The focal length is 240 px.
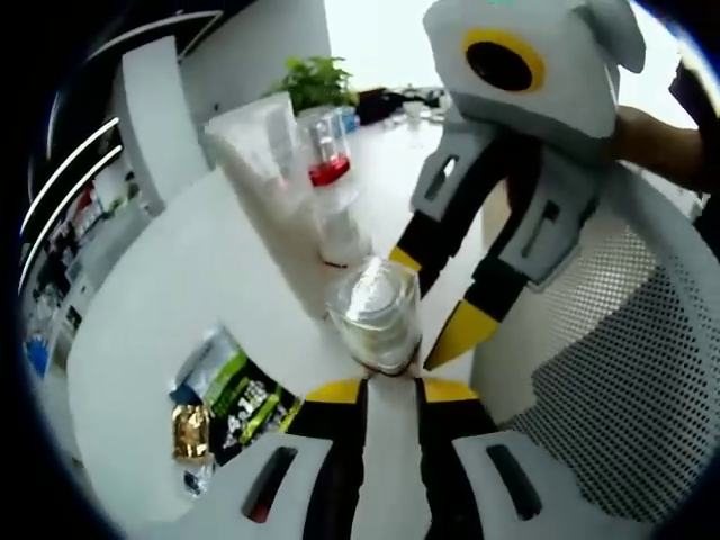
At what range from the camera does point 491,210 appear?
12.09 inches

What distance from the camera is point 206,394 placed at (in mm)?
166

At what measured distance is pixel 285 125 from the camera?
10.7 centimetres

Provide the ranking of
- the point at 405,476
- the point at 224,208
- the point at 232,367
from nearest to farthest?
the point at 405,476 < the point at 232,367 < the point at 224,208

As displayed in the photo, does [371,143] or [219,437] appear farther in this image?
[371,143]

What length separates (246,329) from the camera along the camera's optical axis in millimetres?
220

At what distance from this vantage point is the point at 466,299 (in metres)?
0.10

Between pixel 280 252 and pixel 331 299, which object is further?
pixel 280 252

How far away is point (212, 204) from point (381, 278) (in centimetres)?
66.2

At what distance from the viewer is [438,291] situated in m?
0.22

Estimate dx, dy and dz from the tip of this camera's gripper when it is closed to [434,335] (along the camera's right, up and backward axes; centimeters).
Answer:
(4.5, 0.1, -6.9)

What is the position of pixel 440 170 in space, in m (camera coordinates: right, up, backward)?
(0.028, 0.052, -0.107)

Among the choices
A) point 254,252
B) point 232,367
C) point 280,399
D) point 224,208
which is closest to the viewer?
point 280,399

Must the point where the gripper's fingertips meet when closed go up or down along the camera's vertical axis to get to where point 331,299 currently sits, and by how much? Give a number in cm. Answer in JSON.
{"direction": "up", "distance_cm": 4.2}

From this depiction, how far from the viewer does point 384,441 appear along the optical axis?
14.0 cm

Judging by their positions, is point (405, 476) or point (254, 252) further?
point (254, 252)

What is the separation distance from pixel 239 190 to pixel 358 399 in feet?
0.36

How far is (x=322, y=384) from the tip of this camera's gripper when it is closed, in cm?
7.8

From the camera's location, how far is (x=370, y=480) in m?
0.12

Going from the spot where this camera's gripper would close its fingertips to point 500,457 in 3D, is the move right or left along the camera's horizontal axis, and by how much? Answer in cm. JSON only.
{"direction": "right", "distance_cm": 3.5}

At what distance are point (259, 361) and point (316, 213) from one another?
0.15 meters

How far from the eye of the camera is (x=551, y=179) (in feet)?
0.24

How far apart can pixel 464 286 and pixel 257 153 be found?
0.20m

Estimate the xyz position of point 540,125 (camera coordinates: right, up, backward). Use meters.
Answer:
(0.059, 0.057, -0.062)

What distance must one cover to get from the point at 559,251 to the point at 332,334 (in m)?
0.18

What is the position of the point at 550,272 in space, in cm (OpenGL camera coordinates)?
(6.6, 0.2, -7.8)

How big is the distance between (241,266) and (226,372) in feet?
0.54
